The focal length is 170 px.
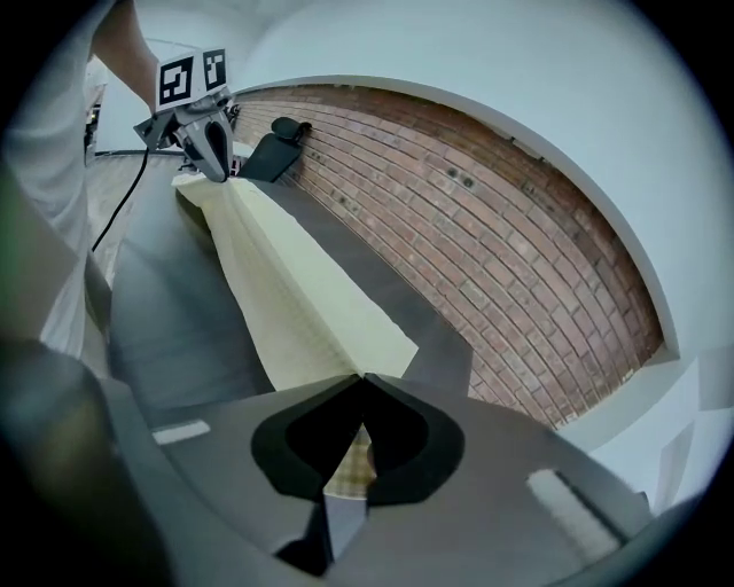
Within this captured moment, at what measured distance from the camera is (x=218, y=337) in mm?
191

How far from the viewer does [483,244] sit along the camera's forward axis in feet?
1.711

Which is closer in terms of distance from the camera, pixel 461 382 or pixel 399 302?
pixel 461 382

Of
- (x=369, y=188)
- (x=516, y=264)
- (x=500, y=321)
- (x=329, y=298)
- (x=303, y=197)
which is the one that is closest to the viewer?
(x=329, y=298)

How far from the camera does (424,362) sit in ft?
1.280

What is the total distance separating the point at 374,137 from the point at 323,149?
0.338 metres

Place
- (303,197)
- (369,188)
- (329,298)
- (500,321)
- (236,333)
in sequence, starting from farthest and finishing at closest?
(303,197), (369,188), (500,321), (329,298), (236,333)

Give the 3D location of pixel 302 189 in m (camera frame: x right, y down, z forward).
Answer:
(-0.375, -0.595, 0.917)

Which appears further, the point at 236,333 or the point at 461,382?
the point at 461,382

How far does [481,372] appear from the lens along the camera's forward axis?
1.913ft

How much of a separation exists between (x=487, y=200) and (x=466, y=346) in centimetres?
53.1

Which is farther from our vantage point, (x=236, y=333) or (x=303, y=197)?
(x=303, y=197)

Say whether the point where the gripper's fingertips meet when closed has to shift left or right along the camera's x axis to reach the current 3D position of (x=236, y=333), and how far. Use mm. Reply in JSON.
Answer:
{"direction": "left", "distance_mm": 177}

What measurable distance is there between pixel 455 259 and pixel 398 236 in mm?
246

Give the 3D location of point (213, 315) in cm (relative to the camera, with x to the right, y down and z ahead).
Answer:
(-22.3, 3.9, 20.6)

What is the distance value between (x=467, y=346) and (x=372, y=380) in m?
0.631

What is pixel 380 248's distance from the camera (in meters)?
0.747

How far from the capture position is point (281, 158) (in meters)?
0.825

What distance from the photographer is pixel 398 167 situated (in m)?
0.628

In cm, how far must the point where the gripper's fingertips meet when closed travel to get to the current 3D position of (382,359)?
24.1

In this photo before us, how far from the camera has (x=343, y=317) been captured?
14.10 inches

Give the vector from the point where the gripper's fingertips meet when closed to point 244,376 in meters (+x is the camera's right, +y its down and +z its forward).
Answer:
(-0.144, 0.057, 0.072)

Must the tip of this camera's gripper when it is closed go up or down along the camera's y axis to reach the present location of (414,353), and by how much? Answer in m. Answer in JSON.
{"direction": "down", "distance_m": 0.101}

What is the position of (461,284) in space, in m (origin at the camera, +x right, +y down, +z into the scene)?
(0.355, -0.016, 0.587)

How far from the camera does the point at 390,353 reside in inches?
13.80

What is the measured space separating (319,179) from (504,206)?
90.5 cm

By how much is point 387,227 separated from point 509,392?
86.8 centimetres
